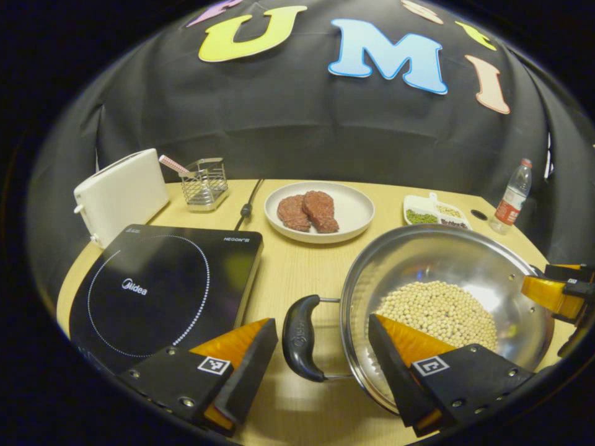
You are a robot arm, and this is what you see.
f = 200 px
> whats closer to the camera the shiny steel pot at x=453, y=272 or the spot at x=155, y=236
the shiny steel pot at x=453, y=272
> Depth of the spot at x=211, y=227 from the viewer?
40.0 centimetres
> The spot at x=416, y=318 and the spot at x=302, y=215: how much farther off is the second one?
22.1 centimetres
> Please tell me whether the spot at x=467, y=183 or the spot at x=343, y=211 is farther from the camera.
the spot at x=467, y=183
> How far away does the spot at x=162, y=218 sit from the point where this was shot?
43.5 centimetres
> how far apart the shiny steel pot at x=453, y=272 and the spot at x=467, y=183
53.7 centimetres
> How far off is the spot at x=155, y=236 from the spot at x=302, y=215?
28.3 centimetres
